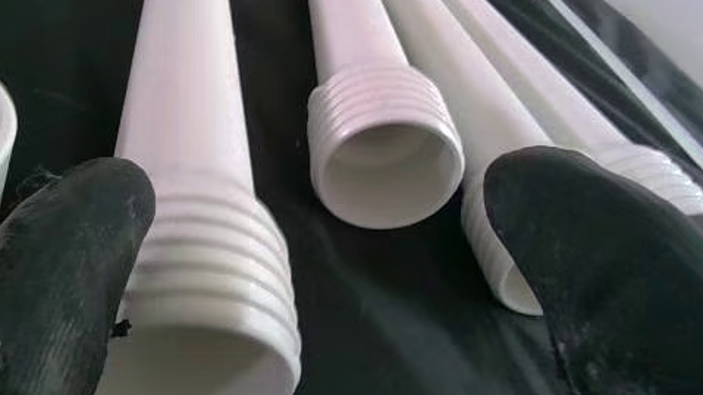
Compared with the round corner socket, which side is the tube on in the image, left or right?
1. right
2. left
1
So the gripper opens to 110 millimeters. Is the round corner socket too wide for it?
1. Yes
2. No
2
